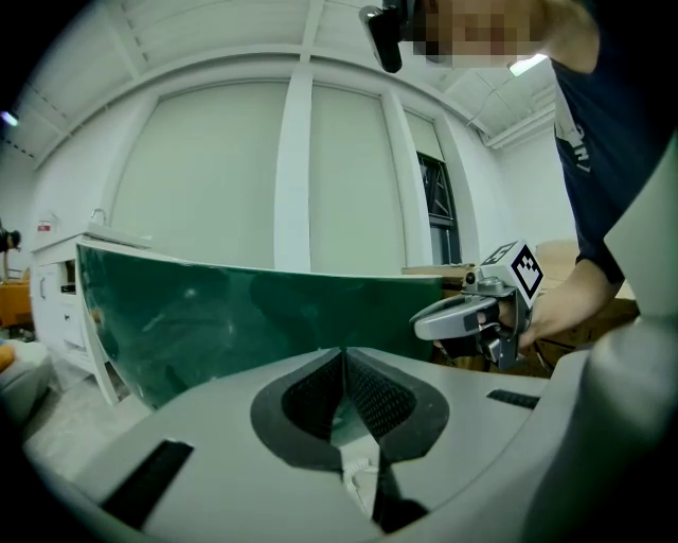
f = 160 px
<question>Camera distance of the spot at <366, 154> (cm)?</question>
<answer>116.9 centimetres.</answer>
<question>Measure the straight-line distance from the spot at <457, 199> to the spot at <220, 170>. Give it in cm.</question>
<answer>222.1 centimetres.</answer>
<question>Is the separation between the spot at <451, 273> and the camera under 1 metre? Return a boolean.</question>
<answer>True</answer>
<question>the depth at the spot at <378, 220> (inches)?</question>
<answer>45.9 inches.</answer>
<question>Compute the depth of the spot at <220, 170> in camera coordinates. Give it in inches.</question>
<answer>33.4 inches.</answer>
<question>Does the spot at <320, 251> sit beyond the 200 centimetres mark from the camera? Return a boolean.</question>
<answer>False</answer>
